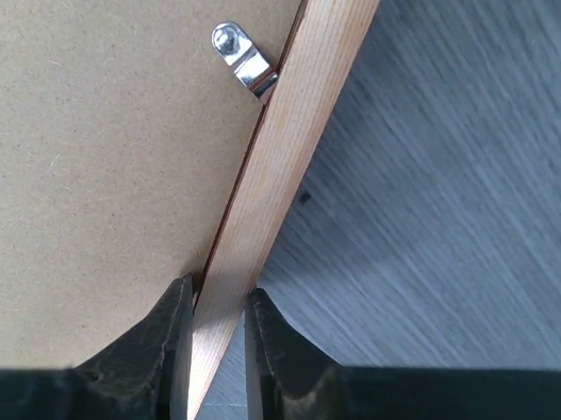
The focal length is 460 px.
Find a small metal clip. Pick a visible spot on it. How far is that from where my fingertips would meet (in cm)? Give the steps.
Where the fingertips would meet: at (219, 292), depth ≈ 14.9 cm
Small metal clip: at (231, 42), depth ≈ 11.3 cm
Forward = object depth - fingertip depth = 11.3 - 14.9 = -3.6 cm
Right of the fingertips ≈ 0.4 cm
Down from the fingertips ≈ -6.5 cm
Straight-line distance = sqrt(forward^2 + right^2 + down^2) = sqrt((-3.6)^2 + 0.4^2 + (-6.5)^2) = 7.4 cm
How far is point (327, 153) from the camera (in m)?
0.13
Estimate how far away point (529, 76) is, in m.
0.12
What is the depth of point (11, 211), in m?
0.15
